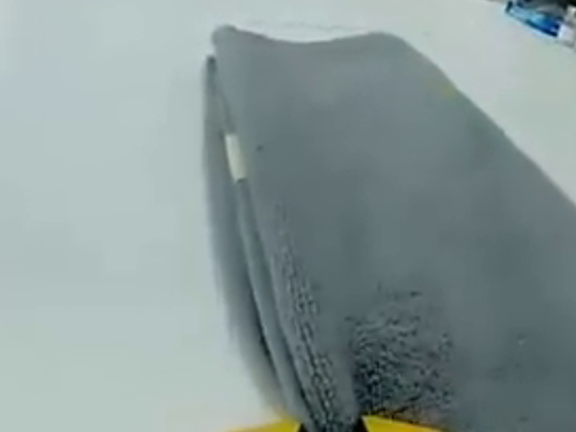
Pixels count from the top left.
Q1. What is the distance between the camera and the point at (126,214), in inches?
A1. 7.3 inches

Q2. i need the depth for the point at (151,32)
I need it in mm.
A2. 397 millimetres

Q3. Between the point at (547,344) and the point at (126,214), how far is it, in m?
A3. 0.175 metres

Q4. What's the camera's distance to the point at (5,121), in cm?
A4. 24.1 centimetres

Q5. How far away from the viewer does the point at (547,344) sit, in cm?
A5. 13.6 centimetres

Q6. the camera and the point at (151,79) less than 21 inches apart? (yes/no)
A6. yes

